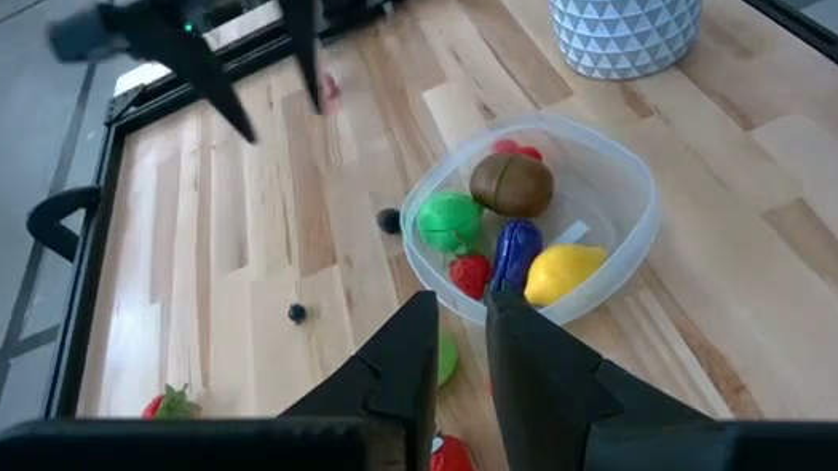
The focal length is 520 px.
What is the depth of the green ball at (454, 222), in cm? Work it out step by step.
Physical span ≈ 4.8 cm
Endpoints: (417, 217), (480, 226)
Span in pixels = √((480 - 417)² + (226 - 217)²) = 64 px
Depth = focal length × physical span / span in pixels = 520 × 4.8 / 64 = 39.0 cm
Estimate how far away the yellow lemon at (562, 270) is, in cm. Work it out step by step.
Physical span ≈ 3.0 cm
Endpoints: (546, 250), (575, 286)
Span in pixels = √((575 - 546)² + (286 - 250)²) = 46 px
Depth = focal length × physical span / span in pixels = 520 × 3.0 / 46 = 33.9 cm
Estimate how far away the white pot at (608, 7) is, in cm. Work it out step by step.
Physical span ≈ 12.3 cm
Endpoints: (551, 7), (699, 7)
Span in pixels = 699 - 551 = 148 px
Depth = focal length × physical span / span in pixels = 520 × 12.3 / 148 = 43.2 cm
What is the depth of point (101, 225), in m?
0.601
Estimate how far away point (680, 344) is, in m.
0.331
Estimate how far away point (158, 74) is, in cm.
76.5
